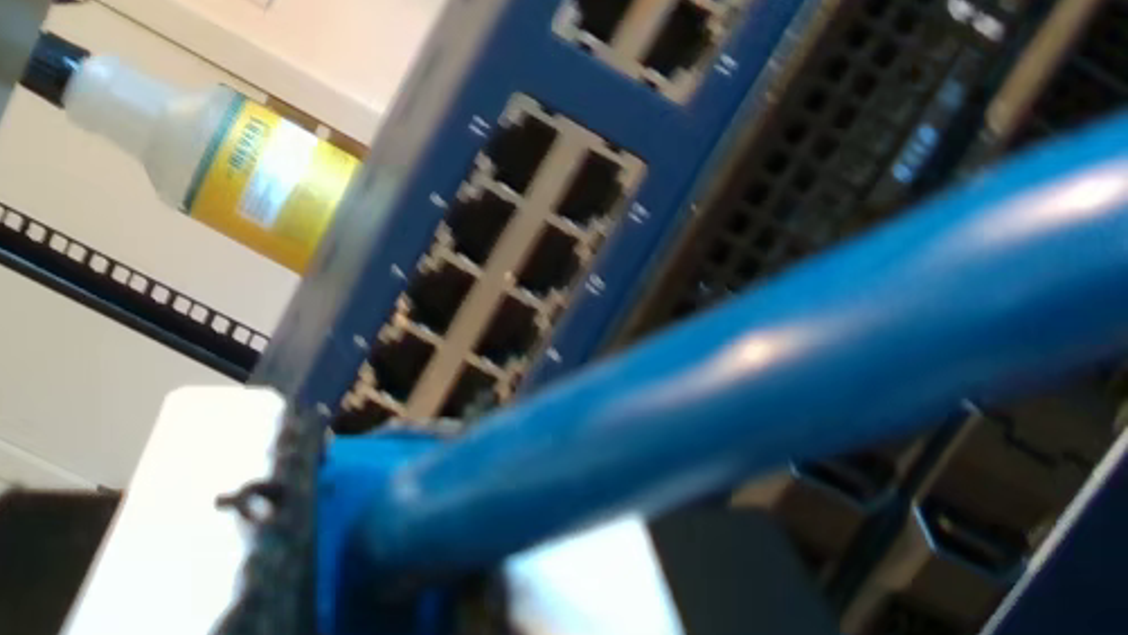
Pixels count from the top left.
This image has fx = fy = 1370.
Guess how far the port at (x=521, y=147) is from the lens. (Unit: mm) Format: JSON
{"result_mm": 254}
